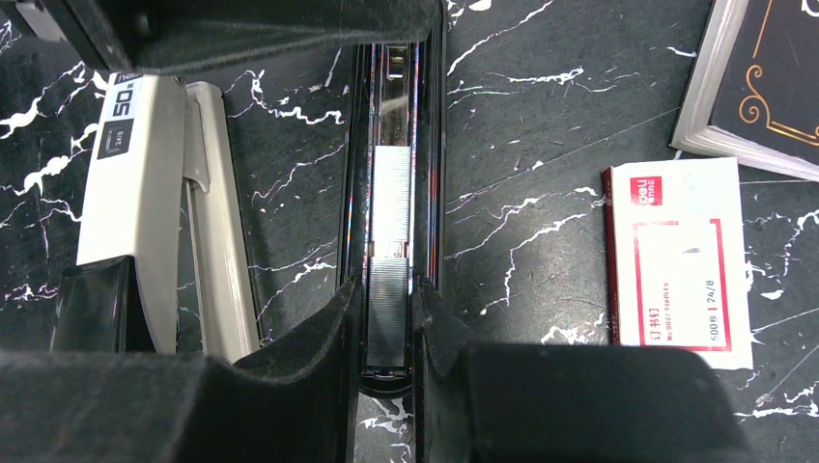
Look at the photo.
**Tell me which way, left or right, the TCP should go for the white-and-red box at pixel (675,246).**
right

**What's the horizontal offset of the book at pixel (748,113) from the tool tip in this view (inches)? A rough figure will do.**
right: 4

**How far in the gripper's pointing direction does the book at pixel (748,113) lie beyond the fingertips (inches)? A rough figure will do. Leave out the unit.**
1

